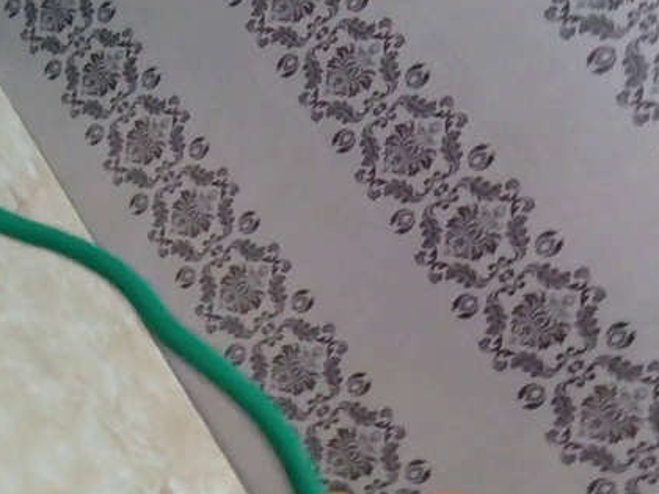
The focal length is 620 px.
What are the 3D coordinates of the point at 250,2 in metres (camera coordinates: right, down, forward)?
(-0.048, -0.150, 0.395)

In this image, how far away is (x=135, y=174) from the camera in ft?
1.380

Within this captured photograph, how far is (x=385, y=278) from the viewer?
352 mm

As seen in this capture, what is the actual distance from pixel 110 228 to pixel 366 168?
18.1cm

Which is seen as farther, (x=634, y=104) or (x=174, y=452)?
(x=174, y=452)

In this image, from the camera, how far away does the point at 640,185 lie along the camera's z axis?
0.995ft

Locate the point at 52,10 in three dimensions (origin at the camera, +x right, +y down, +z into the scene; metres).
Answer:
(-0.190, -0.163, 0.454)

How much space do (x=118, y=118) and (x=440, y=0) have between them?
0.222 meters

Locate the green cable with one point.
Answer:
(200, 355)

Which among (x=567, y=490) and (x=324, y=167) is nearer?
(x=567, y=490)

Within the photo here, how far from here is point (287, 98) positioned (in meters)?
0.382

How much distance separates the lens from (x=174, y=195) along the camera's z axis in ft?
1.340

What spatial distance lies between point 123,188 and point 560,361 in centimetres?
29.6

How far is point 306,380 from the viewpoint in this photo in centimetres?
36.6

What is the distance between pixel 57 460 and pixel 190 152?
200mm

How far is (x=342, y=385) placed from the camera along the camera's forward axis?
1.172 feet

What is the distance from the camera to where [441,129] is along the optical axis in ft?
1.132

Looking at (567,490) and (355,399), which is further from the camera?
(355,399)
